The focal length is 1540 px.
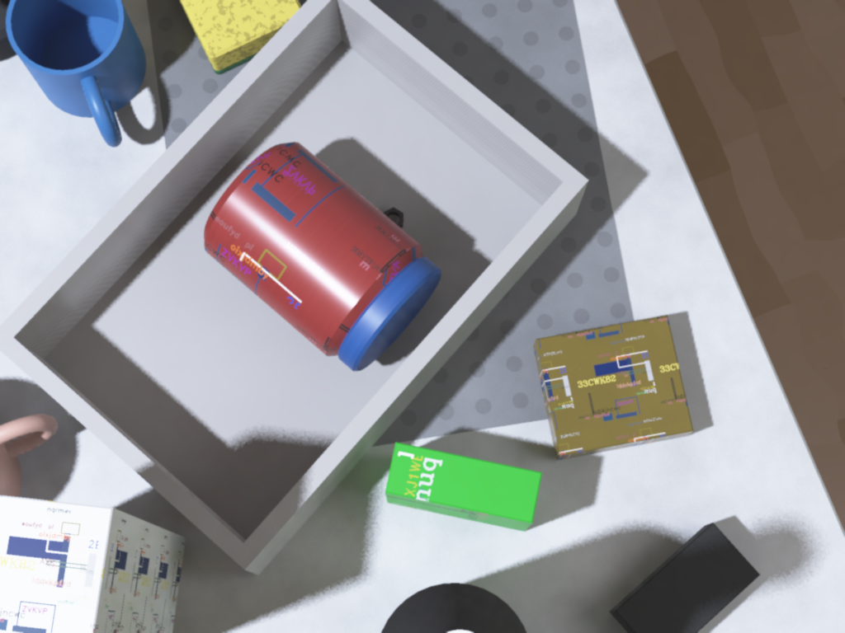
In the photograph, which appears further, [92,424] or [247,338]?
[247,338]

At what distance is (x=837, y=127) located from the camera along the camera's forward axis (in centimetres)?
163.2

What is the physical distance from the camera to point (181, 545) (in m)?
0.922

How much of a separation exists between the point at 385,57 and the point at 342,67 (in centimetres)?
4.6

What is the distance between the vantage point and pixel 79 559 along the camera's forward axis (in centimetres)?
70.7

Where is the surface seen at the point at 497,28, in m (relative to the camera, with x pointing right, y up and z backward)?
(0.049, 0.188, -1.001)

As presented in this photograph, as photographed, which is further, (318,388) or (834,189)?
(834,189)

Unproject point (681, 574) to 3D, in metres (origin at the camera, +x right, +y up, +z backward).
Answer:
(0.152, -0.151, -0.902)

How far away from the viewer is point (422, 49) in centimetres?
91.9

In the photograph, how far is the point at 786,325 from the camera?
158.8 centimetres

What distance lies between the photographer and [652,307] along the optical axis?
964 millimetres

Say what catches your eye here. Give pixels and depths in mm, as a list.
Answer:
- mug (77, 46): 995 mm
- jar (320, 255): 878 mm

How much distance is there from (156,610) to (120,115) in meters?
0.325

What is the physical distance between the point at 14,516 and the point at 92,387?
9.60 inches

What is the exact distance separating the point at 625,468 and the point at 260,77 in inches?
12.82

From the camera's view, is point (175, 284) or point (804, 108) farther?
point (804, 108)

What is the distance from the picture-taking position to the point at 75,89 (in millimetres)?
939

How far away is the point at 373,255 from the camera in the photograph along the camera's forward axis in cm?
88.0
